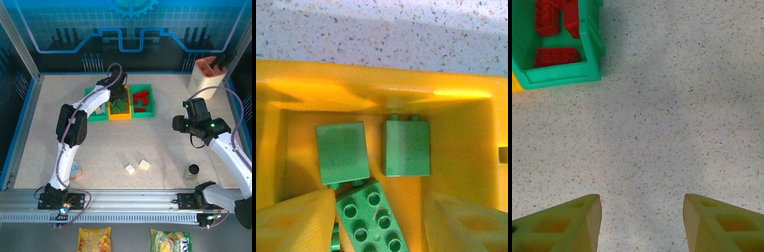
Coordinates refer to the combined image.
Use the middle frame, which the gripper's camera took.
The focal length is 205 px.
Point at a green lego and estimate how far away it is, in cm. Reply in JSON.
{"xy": [371, 218], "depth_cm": 12.8}
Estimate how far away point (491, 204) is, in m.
0.087
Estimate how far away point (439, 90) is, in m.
0.083
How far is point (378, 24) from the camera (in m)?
0.163
